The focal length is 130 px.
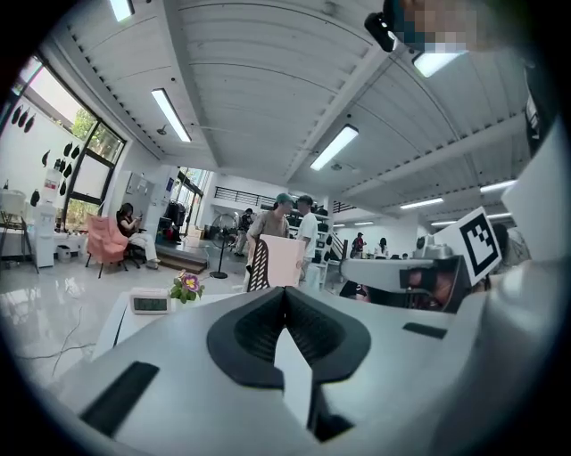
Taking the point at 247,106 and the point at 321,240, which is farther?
the point at 321,240

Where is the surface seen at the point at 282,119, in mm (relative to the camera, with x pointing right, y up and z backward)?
(-14, 1615, -1787)

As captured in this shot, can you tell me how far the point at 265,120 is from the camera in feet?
6.058

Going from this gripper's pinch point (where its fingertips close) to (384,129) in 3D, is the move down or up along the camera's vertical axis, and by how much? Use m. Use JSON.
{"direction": "up", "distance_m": 1.458}

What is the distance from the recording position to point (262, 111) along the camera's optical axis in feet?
5.449

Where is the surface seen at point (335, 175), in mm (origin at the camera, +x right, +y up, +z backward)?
(1352, 1225, -3224)

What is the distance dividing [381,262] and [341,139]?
197.5 centimetres

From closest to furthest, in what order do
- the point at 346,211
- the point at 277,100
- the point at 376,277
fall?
the point at 376,277
the point at 277,100
the point at 346,211

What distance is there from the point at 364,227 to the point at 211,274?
6160 millimetres

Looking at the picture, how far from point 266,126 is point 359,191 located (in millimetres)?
2956

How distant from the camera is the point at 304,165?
3030mm

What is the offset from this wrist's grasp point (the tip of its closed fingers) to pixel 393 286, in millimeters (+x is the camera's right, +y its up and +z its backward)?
(108, -13, 0)

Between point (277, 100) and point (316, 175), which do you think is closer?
point (277, 100)

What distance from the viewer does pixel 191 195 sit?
17.825ft

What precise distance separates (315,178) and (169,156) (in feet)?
14.291

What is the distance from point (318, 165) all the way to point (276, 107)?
1215mm

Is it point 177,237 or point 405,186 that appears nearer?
point 405,186

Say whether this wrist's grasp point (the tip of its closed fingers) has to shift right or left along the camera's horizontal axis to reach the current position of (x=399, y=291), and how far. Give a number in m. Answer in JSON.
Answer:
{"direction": "right", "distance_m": 0.113}

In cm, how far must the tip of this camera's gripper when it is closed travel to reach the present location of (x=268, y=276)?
44.7

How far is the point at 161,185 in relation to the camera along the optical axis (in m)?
3.293

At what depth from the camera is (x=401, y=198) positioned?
11.045 feet

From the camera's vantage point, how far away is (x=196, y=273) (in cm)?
250.5

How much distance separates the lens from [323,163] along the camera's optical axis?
7.322ft

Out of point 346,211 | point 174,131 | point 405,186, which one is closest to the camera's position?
point 174,131

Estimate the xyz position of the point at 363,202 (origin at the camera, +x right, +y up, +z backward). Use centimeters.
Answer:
(286.8, 74.3, -436.6)

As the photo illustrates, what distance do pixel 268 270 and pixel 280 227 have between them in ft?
3.208

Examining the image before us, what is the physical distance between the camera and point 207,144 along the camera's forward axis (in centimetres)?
228.5
